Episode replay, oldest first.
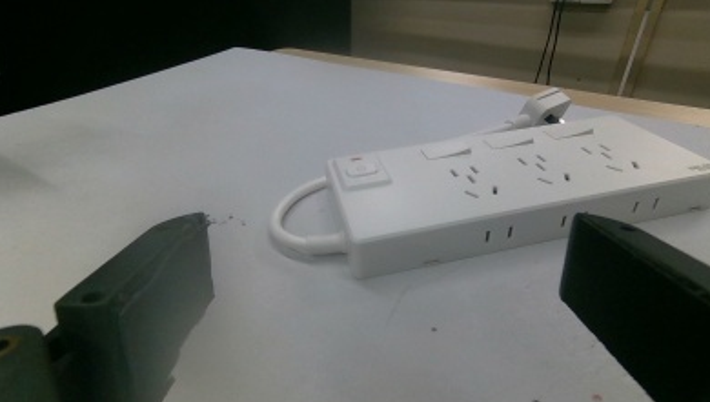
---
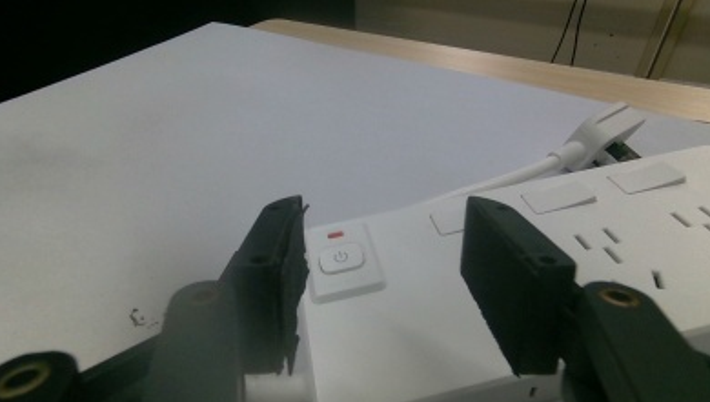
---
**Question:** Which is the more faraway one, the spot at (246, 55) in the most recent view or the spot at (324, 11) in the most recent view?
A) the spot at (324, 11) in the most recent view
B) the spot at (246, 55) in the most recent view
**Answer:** A) the spot at (324, 11) in the most recent view

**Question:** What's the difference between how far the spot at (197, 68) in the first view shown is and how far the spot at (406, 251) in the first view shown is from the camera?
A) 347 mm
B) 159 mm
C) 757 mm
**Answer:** A) 347 mm

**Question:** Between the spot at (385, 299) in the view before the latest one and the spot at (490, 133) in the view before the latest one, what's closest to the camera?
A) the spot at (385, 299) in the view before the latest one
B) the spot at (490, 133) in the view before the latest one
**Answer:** A) the spot at (385, 299) in the view before the latest one

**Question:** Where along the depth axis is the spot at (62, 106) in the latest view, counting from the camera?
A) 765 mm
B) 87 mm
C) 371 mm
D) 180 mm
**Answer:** C) 371 mm

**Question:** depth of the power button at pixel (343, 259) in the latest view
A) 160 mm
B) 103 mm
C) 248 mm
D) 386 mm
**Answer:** A) 160 mm

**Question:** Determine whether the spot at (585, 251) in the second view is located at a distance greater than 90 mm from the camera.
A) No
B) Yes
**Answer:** B) Yes

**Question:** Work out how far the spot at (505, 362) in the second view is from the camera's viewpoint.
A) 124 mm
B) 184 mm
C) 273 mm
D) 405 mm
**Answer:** A) 124 mm

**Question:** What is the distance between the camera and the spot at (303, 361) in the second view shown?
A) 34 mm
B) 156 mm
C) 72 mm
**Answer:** B) 156 mm

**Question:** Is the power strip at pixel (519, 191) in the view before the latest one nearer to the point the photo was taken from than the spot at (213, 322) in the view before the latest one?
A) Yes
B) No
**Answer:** B) No

